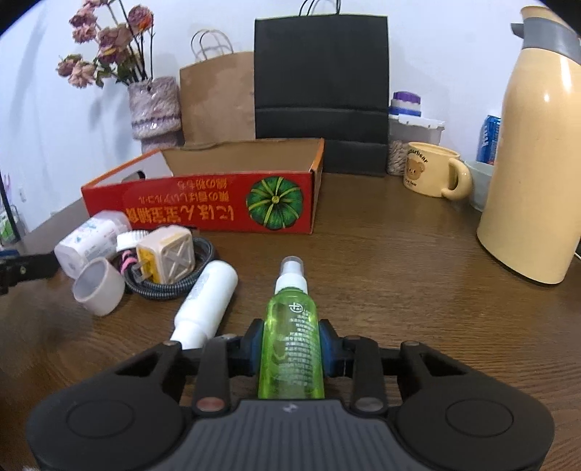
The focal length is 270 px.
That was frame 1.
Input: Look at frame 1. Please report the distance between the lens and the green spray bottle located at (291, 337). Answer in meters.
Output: 0.121 metres.
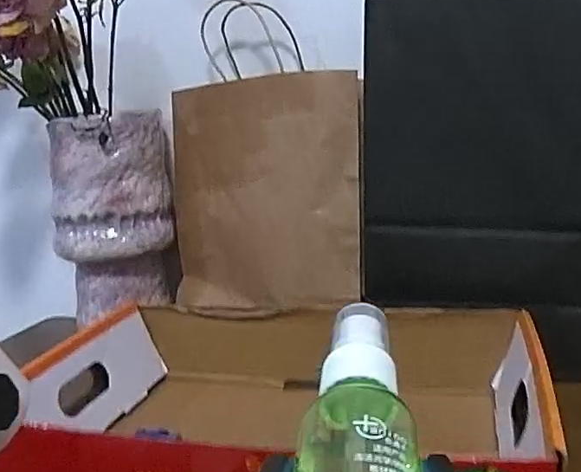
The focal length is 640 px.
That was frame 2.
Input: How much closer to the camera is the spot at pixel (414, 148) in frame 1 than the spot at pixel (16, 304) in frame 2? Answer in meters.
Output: 0.484 metres.
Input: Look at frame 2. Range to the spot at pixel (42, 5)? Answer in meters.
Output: 0.546 metres.
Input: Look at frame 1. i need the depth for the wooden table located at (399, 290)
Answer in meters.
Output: 0.218 metres.
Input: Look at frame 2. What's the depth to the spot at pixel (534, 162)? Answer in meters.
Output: 0.502 metres.
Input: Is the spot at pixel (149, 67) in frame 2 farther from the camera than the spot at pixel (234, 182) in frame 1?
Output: Yes.
